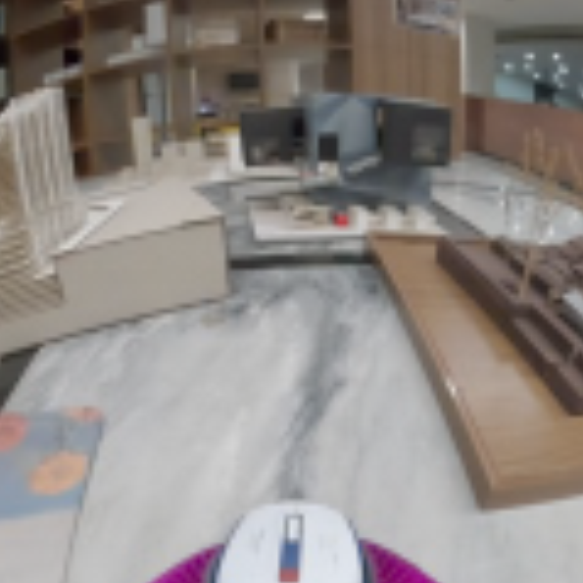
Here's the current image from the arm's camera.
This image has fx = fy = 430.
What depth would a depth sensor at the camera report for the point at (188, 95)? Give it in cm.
Looks like 273.2 centimeters.
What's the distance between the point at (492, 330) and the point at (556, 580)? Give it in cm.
Roughly 24.6 centimeters.
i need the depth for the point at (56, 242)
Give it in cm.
About 39.1 centimeters.
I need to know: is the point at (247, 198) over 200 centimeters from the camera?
no
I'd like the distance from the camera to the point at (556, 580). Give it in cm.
Looks like 15.1 centimeters.
